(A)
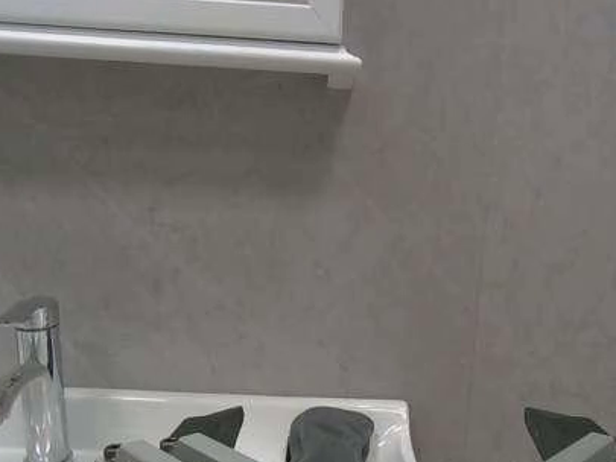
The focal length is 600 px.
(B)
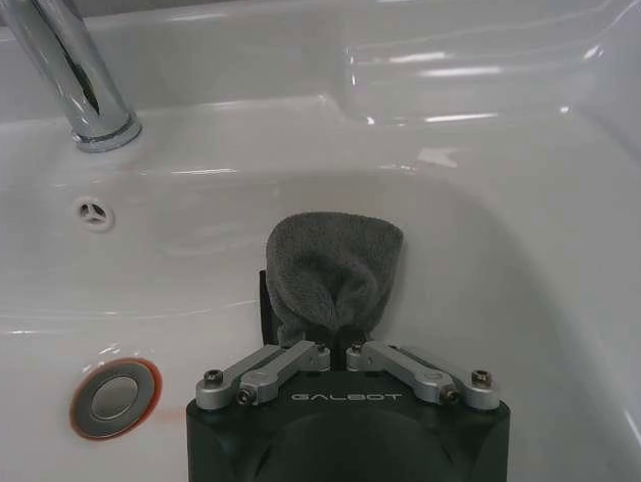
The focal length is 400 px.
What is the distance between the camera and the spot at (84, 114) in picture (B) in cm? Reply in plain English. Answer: The distance from the camera to the spot at (84, 114) in picture (B) is 28.0 cm.
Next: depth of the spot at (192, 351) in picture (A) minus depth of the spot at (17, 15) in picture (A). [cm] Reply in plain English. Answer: The offset in depth of the spot at (192, 351) in picture (A) relative to the spot at (17, 15) in picture (A) is 13.5 cm.
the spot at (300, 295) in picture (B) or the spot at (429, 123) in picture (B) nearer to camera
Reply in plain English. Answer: In the comparison between the spot at (300, 295) in picture (B) and the spot at (429, 123) in picture (B), the closer to the camera is the spot at (300, 295) in picture (B).
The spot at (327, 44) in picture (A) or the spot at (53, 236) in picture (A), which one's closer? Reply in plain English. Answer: Comparing how far the spot at (53, 236) in picture (A) and the spot at (327, 44) in picture (A) are from the camera, the nearer is the spot at (327, 44) in picture (A).
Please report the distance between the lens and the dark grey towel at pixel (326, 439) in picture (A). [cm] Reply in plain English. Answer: The distance between the lens and the dark grey towel at pixel (326, 439) in picture (A) is 60.9 cm.
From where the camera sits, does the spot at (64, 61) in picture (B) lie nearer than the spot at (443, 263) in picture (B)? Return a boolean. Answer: False
